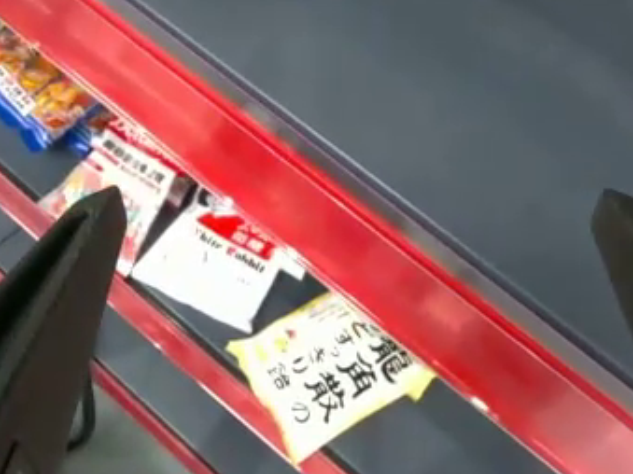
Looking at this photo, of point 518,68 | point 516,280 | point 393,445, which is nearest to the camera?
point 516,280

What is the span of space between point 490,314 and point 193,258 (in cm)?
47.4

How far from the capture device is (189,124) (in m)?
0.244

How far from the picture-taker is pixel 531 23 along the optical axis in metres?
0.291

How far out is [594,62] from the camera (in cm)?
28.5

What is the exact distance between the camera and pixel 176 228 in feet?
2.153

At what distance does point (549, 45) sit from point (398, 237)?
0.136 m

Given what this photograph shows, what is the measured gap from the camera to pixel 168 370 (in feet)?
3.418

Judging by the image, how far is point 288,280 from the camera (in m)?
0.671

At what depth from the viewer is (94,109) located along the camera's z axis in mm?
706

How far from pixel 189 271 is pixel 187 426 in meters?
0.469

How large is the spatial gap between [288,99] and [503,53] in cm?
10.7

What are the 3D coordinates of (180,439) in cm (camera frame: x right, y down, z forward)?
(-23.0, 33.6, 101.5)

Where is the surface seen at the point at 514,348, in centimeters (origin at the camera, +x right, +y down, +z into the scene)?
(6.8, 3.9, 21.5)

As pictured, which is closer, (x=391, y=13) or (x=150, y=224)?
(x=391, y=13)

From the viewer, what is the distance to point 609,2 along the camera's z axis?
1.015ft

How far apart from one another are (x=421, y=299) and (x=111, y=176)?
0.523 meters

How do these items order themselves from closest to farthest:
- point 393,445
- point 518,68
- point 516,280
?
point 516,280 → point 518,68 → point 393,445

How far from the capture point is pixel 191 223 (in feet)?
2.150

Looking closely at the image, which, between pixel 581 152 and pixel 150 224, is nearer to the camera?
pixel 581 152

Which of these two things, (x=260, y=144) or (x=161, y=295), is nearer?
(x=260, y=144)

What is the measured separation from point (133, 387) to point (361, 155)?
2.975 ft

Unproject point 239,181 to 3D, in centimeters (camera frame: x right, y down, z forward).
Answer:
(-3.2, -2.2, 24.4)
